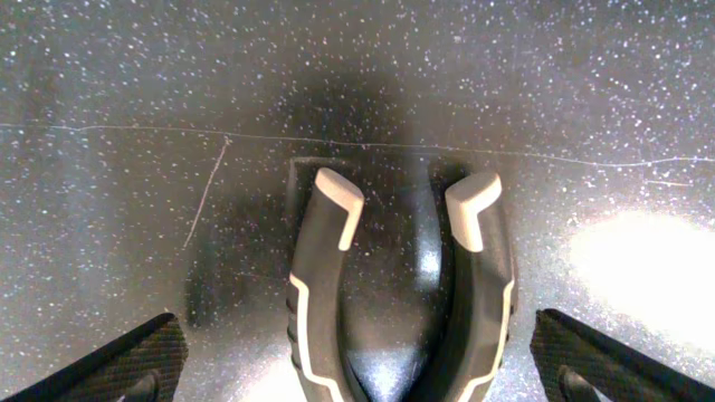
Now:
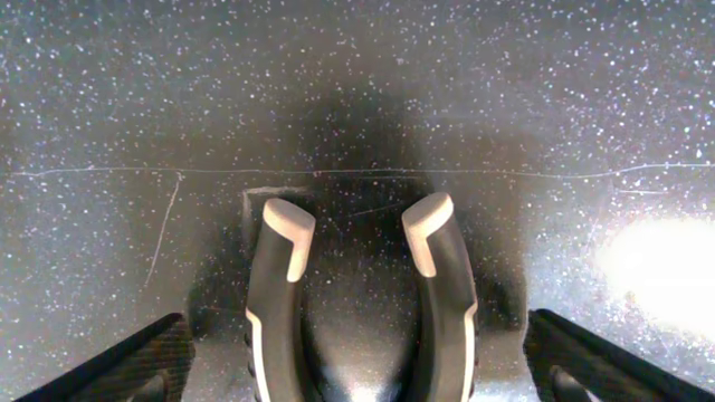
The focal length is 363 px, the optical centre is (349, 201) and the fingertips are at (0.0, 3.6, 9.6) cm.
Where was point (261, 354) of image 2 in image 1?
[306, 319]
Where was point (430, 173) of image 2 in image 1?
[475, 153]
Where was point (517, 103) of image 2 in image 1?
[564, 89]
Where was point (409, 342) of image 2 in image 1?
[438, 316]
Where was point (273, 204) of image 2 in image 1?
[326, 173]
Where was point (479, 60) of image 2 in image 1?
[533, 44]
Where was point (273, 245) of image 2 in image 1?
[326, 213]
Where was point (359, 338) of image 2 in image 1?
[391, 310]
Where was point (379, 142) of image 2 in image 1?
[429, 118]
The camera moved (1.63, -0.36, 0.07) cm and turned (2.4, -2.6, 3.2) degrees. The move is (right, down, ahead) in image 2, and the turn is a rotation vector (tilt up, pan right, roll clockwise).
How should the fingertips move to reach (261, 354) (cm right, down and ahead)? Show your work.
In image 1: (306, 319)
Lens distortion: small
Corrected for the turn = (306, 319) rotated by (-2.4, 2.6, -3.2) degrees = (329, 337)
Parallax in x = 329 - 261 = 68 px
Pixels from centre = 329 - 349 = -20 px
Depth = (focal length * move right - pixels from centre * move ahead) / parallax = (363 * 1.63 - (-20) * 0.07) / 68 = (591.69 - (-1.4)) / 68 = 593.09 / 68 = 8.7 cm
Right of the camera = (x - centre x) * depth / focal length = (261 - 349) * 8.7 / 363 = -2.1 cm
Down from the camera = (y - centre y) * depth / focal length = (354 - 201) * 8.7 / 363 = 3.7 cm
Offset = (right, down, depth) - fingertips = (-2.1, 3.7, 8.7) - (0.0, 3.6, 9.6) = (-2.1, 0.1, -0.9) cm
Would the fingertips close on that exact spot? maybe
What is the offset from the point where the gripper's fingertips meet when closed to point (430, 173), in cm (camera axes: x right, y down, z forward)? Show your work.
In image 1: (475, 153)
Lens distortion: small
Corrected for the turn = (475, 153) rotated by (-2.4, 2.6, -3.2) degrees = (491, 160)
Parallax in x = 491 - 430 = 61 px
Pixels from centre = 491 - 349 = 142 px
Depth = (focal length * move right - pixels from centre * move ahead) / parallax = (363 * 1.63 - 142 * 0.07) / 61 = (591.69 - 9.94) / 61 = 581.75 / 61 = 9.5 cm
Right of the camera = (x - centre x) * depth / focal length = (430 - 349) * 9.5 / 363 = 2.1 cm
Down from the camera = (y - centre y) * depth / focal length = (173 - 201) * 9.5 / 363 = -0.7 cm
Offset = (right, down, depth) - fingertips = (2.1, -0.7, 9.5) - (0.0, 3.6, 9.6) = (2.1, -4.3, -0.1) cm
Would the fingertips close on that exact spot? no
